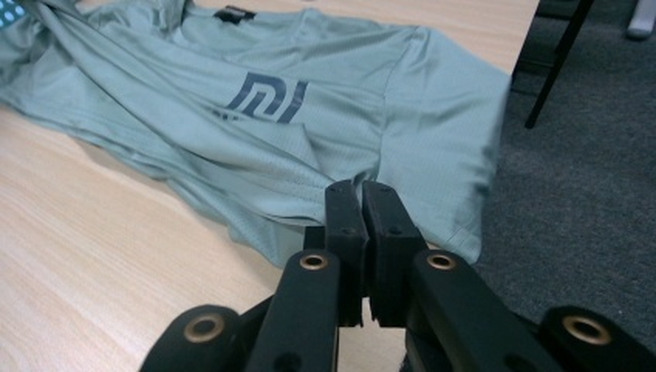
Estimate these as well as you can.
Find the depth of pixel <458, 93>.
Pixel <458, 93> appears at a camera distance of 27.2 centimeters.

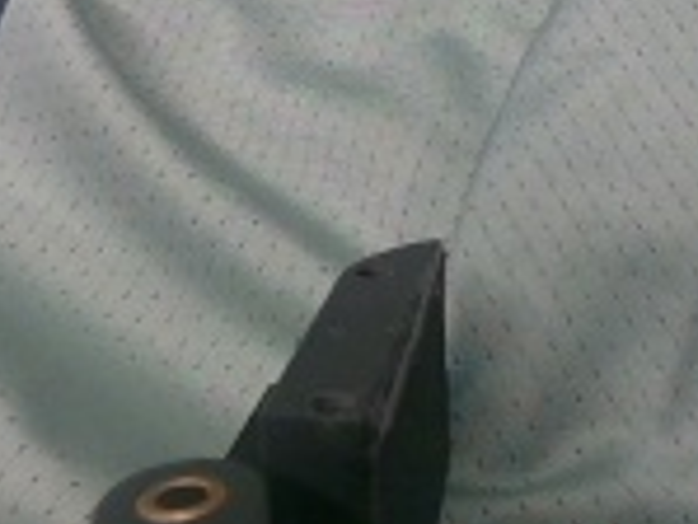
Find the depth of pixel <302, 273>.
Pixel <302, 273> appears at a camera distance of 12.0 centimeters.

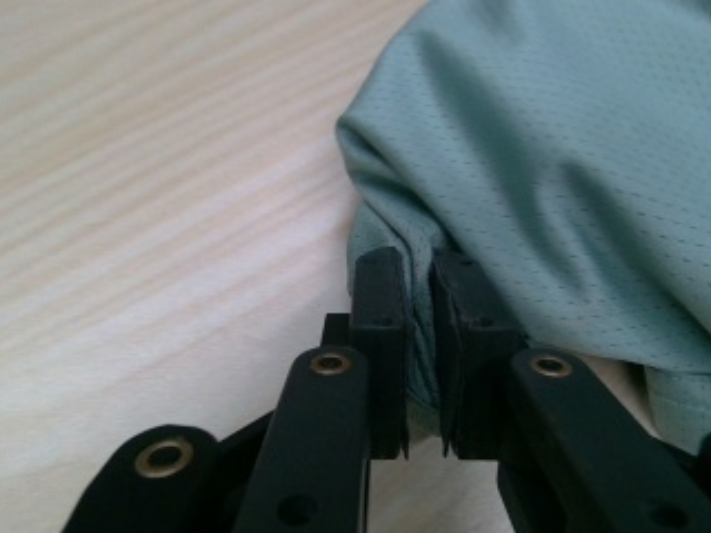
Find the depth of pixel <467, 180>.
Pixel <467, 180> appears at a camera distance of 9.7 centimeters.

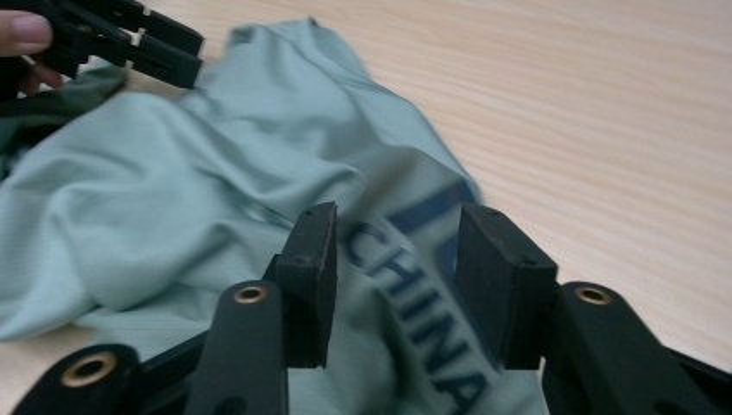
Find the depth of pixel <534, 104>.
Pixel <534, 104> appears at a camera distance of 23.4 centimeters.

